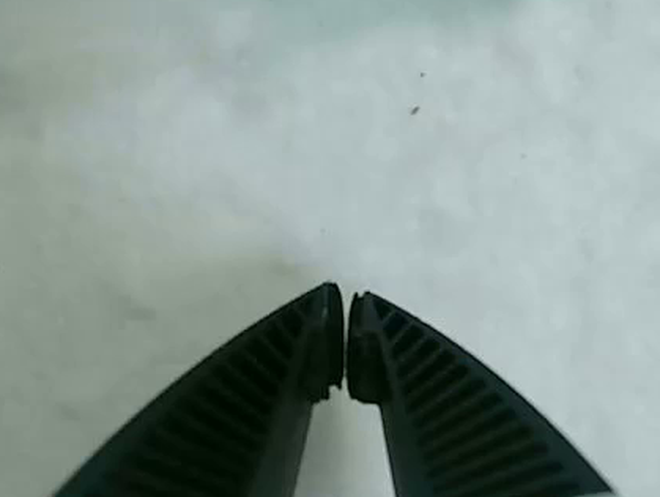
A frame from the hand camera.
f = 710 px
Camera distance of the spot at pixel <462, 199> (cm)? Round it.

Maybe 16 centimeters.

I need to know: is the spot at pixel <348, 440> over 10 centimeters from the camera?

Yes.

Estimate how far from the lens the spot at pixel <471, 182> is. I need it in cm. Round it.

Roughly 16 centimeters.

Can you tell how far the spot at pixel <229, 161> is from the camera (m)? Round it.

The camera is 0.16 meters from the spot at pixel <229, 161>.

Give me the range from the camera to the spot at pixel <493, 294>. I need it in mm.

Its depth is about 154 millimeters.

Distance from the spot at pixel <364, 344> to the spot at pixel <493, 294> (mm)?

roughly 45 millimeters

